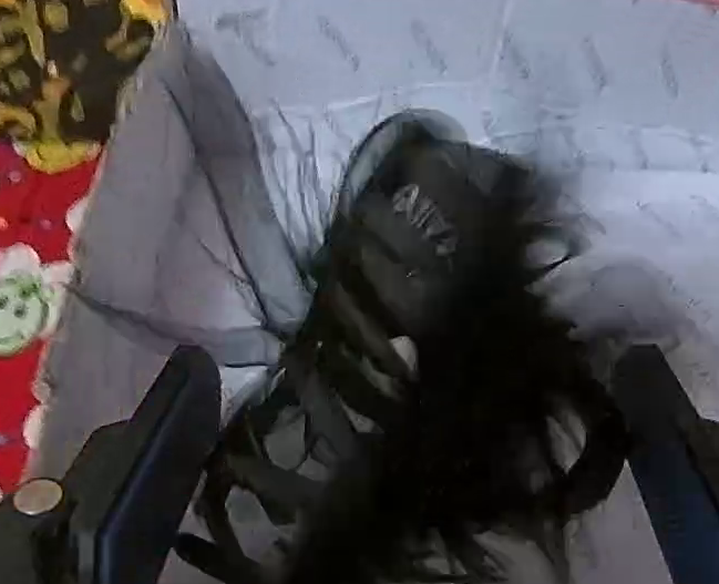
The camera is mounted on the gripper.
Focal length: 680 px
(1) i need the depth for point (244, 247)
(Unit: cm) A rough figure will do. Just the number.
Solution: 20
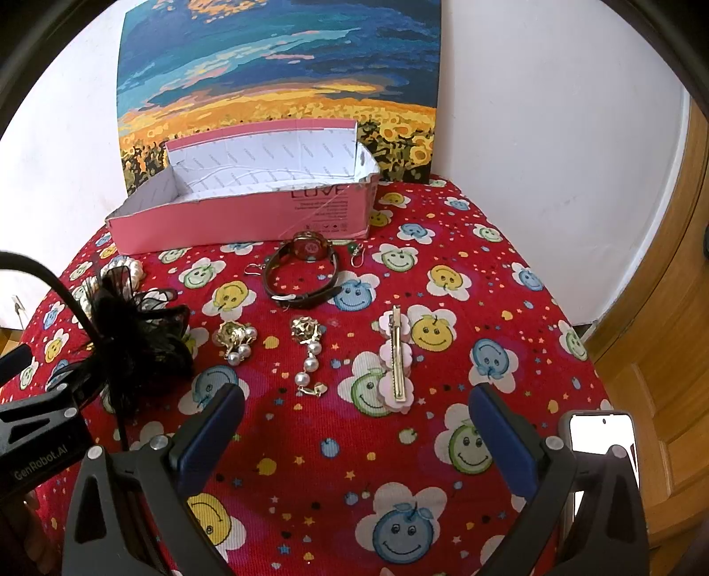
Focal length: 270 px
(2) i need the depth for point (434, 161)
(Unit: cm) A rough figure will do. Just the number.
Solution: 38
